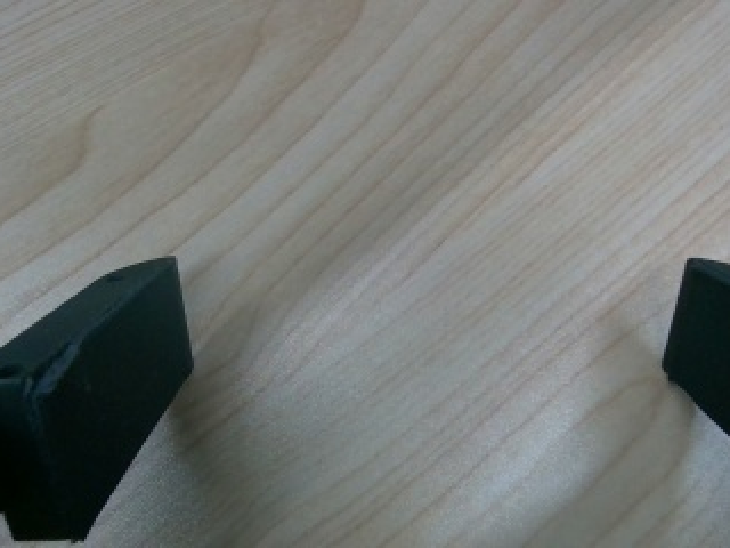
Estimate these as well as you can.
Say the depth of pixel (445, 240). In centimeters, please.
10cm
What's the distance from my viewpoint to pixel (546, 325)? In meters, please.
0.09m
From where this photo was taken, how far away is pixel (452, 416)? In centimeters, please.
8cm
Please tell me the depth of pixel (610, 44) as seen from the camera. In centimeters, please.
12cm
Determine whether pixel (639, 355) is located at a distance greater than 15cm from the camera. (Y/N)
N
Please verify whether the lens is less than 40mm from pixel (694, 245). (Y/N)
N
